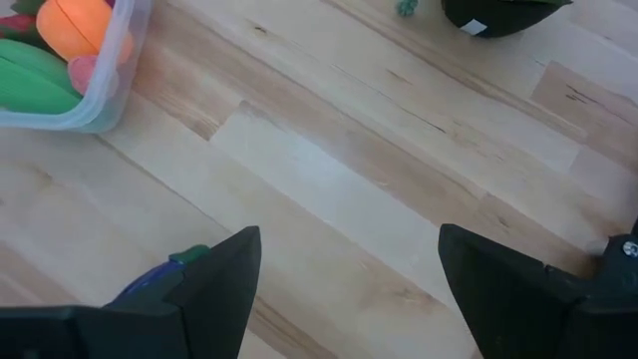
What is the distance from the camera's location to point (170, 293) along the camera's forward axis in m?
0.062

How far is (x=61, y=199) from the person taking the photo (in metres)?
0.234

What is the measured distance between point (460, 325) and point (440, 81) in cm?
18.4

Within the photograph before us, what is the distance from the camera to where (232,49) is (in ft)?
0.873

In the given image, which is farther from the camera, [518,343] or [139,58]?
[139,58]

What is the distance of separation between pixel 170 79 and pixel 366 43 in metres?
0.162

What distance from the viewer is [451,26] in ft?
0.902

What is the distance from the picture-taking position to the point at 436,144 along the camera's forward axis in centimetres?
24.9

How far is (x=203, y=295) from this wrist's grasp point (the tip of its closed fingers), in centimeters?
5.5

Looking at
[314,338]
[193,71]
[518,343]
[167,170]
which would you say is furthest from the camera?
[193,71]

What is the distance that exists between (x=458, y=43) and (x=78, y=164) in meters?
0.316

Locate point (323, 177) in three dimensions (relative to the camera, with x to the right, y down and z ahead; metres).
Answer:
(0.003, -0.004, 0.241)

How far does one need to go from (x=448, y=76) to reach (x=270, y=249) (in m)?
0.197

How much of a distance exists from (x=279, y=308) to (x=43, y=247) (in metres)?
0.172

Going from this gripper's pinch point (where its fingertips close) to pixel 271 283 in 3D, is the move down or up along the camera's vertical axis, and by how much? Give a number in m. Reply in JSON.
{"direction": "down", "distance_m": 0.051}

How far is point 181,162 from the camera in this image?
0.794ft

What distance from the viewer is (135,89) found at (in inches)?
10.08

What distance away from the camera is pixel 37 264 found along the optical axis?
0.222 meters

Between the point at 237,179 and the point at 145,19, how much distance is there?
150 mm

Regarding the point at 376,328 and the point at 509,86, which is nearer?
the point at 376,328

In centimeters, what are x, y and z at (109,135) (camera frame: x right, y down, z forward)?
(-16.2, -3.6, 24.6)

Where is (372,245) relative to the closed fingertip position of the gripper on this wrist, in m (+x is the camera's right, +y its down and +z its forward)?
(0.027, 0.027, 0.120)

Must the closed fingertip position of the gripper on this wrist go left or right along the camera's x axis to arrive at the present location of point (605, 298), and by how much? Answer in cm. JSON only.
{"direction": "right", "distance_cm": 4.2}

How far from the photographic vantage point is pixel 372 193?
238mm

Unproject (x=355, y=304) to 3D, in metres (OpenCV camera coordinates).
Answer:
(0.024, 0.083, 0.220)

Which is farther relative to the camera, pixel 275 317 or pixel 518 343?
pixel 275 317

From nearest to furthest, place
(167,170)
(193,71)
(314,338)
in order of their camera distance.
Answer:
1. (314,338)
2. (167,170)
3. (193,71)
